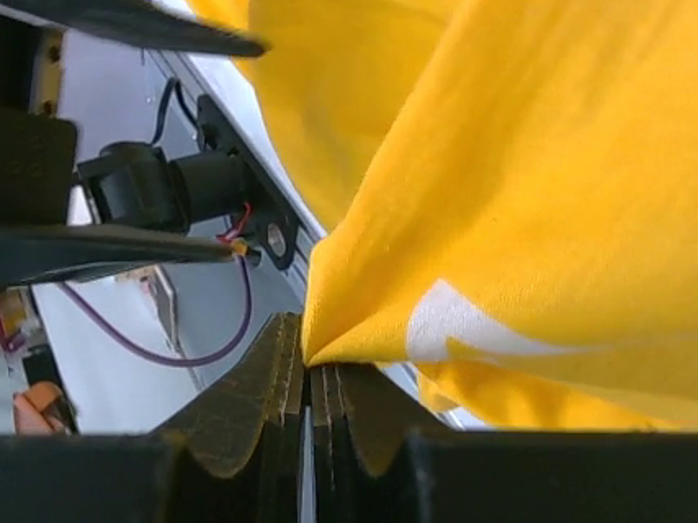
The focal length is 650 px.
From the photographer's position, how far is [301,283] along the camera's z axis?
0.560 metres

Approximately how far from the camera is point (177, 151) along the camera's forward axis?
0.778m

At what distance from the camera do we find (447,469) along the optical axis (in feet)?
0.111

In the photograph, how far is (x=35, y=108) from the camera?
222 millimetres

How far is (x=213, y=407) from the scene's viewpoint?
8.6cm

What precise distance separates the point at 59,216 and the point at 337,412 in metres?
0.182

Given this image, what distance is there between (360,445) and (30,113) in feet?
0.648

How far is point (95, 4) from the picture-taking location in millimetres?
177

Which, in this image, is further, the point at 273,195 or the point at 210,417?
the point at 273,195

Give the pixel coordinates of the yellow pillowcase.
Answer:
[576,90]

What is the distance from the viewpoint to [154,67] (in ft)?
2.528

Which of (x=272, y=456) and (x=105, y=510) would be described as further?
(x=272, y=456)

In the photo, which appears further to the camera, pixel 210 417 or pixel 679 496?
pixel 210 417

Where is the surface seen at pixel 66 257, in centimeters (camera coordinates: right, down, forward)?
(-8.4, -0.1, 18.6)

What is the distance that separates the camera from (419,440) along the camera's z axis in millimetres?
37

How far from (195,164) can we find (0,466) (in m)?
0.570

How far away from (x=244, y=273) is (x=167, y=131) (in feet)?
0.803

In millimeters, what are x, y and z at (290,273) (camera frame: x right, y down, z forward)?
(-53, 11, 578)
